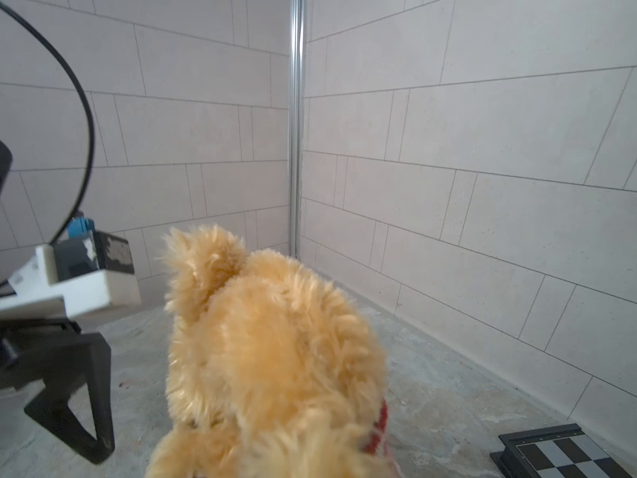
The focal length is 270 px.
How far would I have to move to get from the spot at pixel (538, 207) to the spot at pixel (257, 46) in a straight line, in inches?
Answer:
27.5
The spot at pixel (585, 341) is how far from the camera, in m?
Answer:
0.426
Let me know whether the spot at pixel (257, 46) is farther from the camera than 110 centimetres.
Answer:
no
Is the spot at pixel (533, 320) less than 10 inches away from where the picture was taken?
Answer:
no
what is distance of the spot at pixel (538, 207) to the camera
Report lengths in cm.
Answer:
44.5
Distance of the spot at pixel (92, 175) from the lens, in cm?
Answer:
54.9
